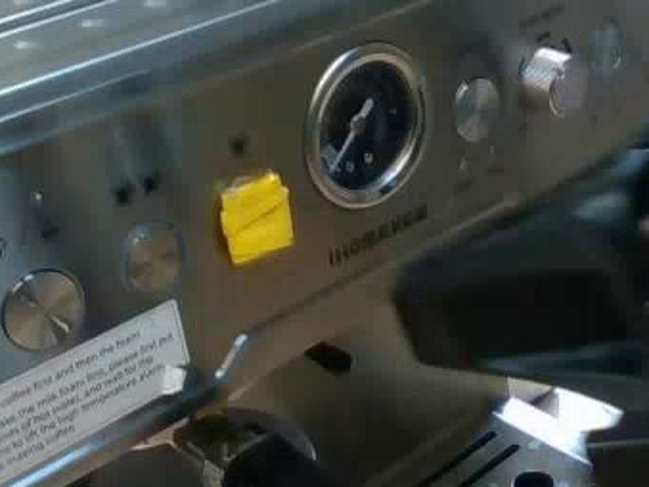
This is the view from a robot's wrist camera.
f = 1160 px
Estimate depth: the spot at pixel (303, 309). Answer in mm. Answer: 325 mm
camera to the spot at pixel (314, 476) distance pls
Answer in mm. Answer: 321 mm
How far into the scene is the espresso machine located at (71, 135), counting from the camera, in mm? Answer: 264 mm
Is the pressure gauge out past 600 mm from the camera? True or false? Answer: false
